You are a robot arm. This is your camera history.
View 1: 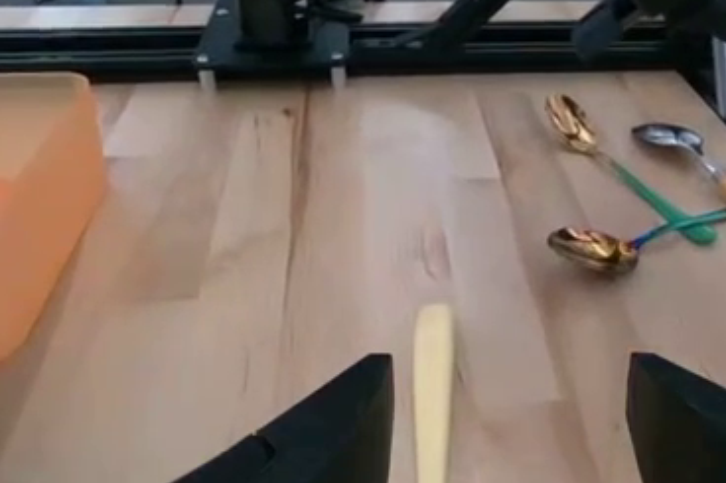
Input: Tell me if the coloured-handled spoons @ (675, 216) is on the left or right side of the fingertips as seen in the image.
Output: right
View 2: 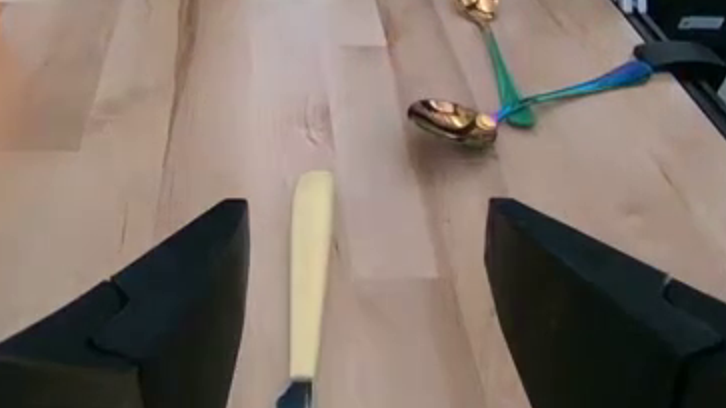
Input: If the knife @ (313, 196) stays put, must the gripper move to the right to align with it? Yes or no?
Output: No
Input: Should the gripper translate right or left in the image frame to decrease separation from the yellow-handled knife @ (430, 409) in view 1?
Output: left
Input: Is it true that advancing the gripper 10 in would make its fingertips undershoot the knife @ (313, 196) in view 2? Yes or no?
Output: No
